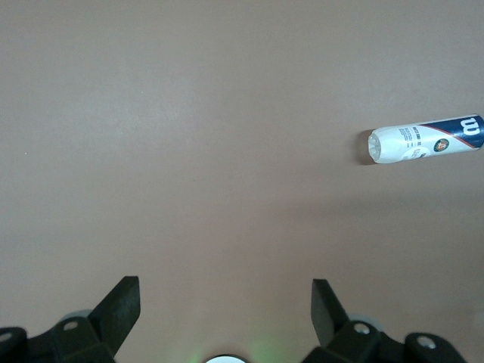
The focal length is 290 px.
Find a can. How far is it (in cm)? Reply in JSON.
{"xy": [411, 141], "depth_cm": 57.1}
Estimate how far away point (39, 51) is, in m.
0.588
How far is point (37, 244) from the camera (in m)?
0.660
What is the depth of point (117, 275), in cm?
67.8
